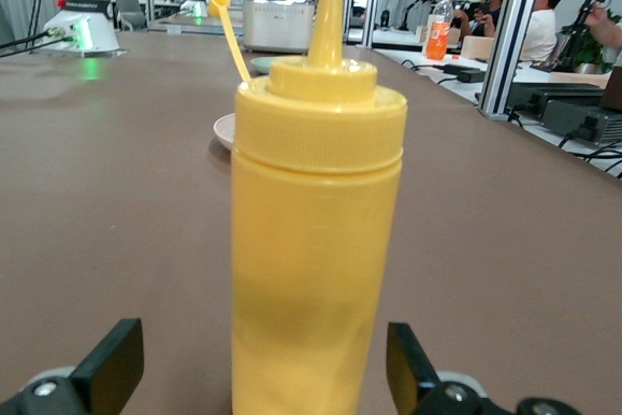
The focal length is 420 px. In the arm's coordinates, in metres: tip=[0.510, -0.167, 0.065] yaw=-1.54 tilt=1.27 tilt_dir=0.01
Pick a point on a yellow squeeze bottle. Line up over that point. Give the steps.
Yellow squeeze bottle: at (318, 149)
Going straight down, the gripper lands at: (268, 330)
Gap right in the image ≈ 0.014 m
Gap up in the image ≈ -0.004 m
Image right, in the arm's axes = (cos(yaw), sin(yaw)) = (cos(-1.54), sin(-1.54)) = (0.031, -1.000)
Image up, in the arm's axes = (-sin(yaw), cos(yaw)) = (1.000, 0.031)
Move = gap right × image right + gap up × image up = 0.014 × (0.031, -1.000) + (-0.004) × (1.000, 0.031) = (-0.004, -0.014) m
Goal = tip + move = (0.510, -0.167) + (-0.004, -0.014) = (0.506, -0.181) m
Distance to move = √((-0.004)² + (-0.014)²) = 0.015 m
Lined up before moving (within 0.02 m)? 0.015 < 0.02, so yes
